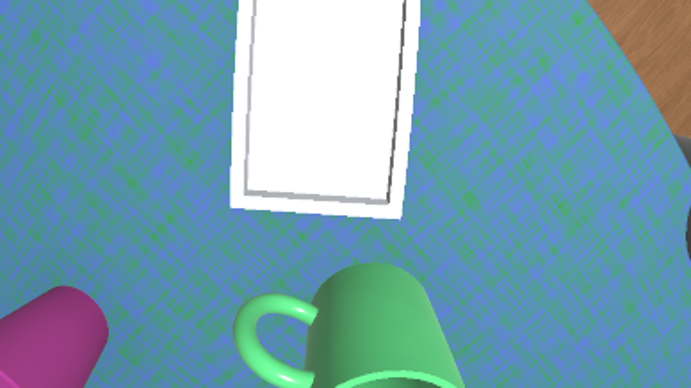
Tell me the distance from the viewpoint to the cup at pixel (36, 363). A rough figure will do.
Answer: about 18 centimeters
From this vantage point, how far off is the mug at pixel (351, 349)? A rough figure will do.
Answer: about 18 centimeters
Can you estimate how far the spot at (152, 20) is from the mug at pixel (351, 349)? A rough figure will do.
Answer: about 18 centimeters
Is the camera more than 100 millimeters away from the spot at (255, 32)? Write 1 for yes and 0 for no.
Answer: 1
